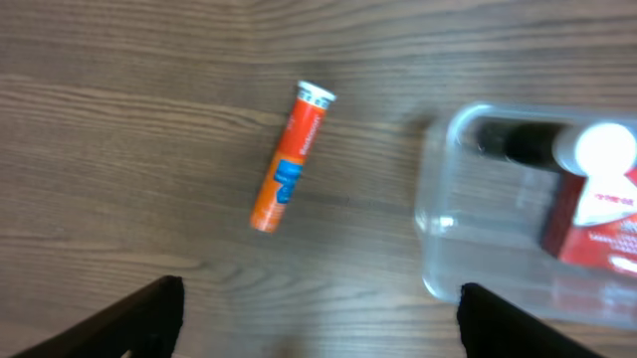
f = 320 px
**Does the white cap at (595, 147) appear somewhere other than left of the photo's centre?**
yes

**Sweeping a vertical line from the image's left edge toward its right, would it reach the orange tube at (315, 98) before the white cap at (595, 147)?**
yes

